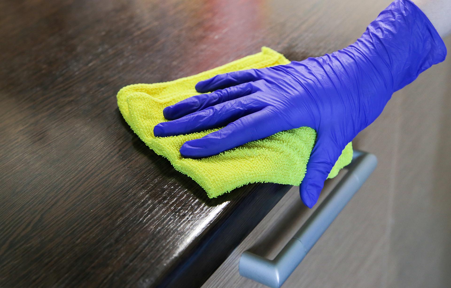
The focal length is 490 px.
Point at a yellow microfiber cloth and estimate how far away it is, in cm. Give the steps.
Pixel: (231, 162)
Opposite edges: (117, 101), (337, 173)
Apparent span = √((337 − 117)² + (173 − 101)²) = 231 px
Actual span ≈ 19.0 cm
Depth = focal length × actual span ÷ apparent span = 490 × 19.0 ÷ 231 = 40.3 cm
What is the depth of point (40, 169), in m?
0.398
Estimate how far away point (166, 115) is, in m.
0.425
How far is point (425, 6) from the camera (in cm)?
48.5
